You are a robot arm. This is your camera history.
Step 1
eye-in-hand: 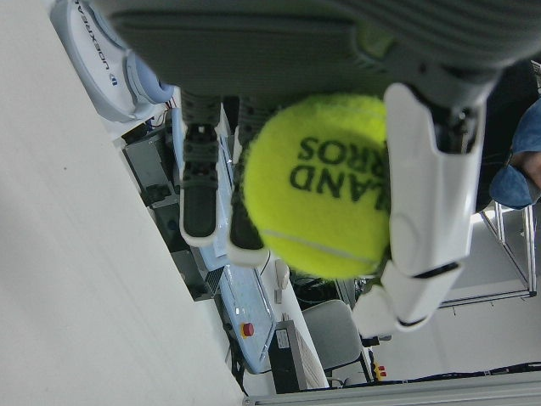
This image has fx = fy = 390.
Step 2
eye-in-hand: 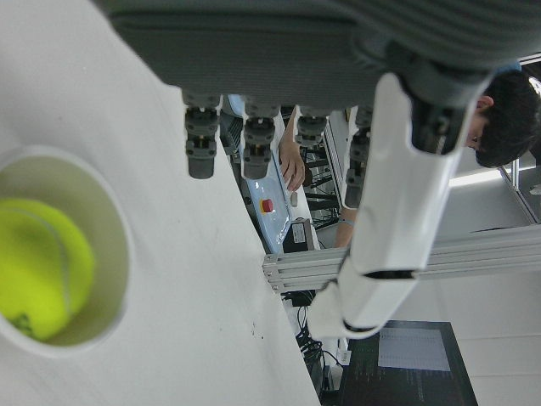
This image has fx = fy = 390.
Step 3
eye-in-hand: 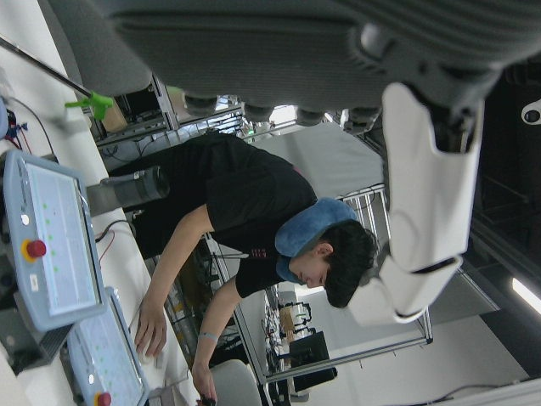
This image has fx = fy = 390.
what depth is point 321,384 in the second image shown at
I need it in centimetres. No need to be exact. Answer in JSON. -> {"estimate_cm": 111}
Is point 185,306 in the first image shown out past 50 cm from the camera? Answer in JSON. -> {"estimate": true}
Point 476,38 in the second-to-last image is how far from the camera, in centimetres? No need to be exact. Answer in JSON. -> {"estimate_cm": 7}
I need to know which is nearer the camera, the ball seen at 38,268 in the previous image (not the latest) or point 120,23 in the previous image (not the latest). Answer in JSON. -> {"estimate": "point 120,23 in the previous image (not the latest)"}
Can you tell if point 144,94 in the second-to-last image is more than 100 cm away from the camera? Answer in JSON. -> {"estimate": false}
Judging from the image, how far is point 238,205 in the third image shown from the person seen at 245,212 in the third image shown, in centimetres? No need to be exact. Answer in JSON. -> {"estimate_cm": 3}
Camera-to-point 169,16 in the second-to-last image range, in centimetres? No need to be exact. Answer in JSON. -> {"estimate_cm": 8}
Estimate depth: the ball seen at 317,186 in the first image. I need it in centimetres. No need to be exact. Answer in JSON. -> {"estimate_cm": 10}
